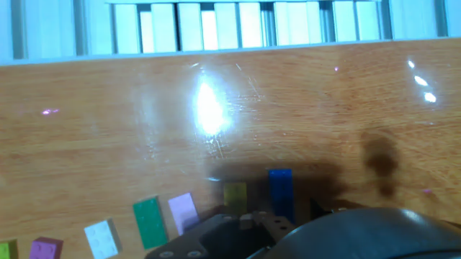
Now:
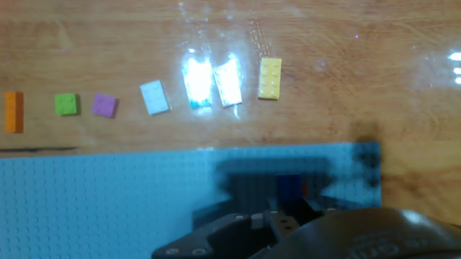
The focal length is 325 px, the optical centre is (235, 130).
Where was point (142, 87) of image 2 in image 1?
[86, 229]
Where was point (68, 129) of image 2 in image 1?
out of view
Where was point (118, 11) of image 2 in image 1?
[59, 140]
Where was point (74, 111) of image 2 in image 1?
out of view
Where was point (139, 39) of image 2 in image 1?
[84, 169]
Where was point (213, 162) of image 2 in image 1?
out of view
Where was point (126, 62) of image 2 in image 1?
[69, 197]
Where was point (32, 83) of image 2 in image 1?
out of view
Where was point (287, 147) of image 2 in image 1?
out of view
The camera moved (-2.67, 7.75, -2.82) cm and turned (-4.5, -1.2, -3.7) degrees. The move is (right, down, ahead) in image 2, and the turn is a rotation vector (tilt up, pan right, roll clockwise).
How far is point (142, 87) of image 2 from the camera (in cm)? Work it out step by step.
Match in image 1: (86, 229)
Lens distortion: small
Corrected for the turn = (86, 229) rotated by (4.5, 1.2, 3.7) degrees = (92, 192)
Shift in y = 192 - 87 = 105 px
Pixels from centre = 192 - 130 = 62 px
Depth = (focal length * move down - pixels from centre * move ahead) / shift = (325 * 7.75 - 62 * (-2.82)) / 105 = (2518.75 - (-174.84)) / 105 = 2693.59 / 105 = 25.7 cm
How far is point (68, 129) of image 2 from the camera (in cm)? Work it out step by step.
Match in image 1: out of view, so can't triangulate
Estimated depth ~ 26.8 cm
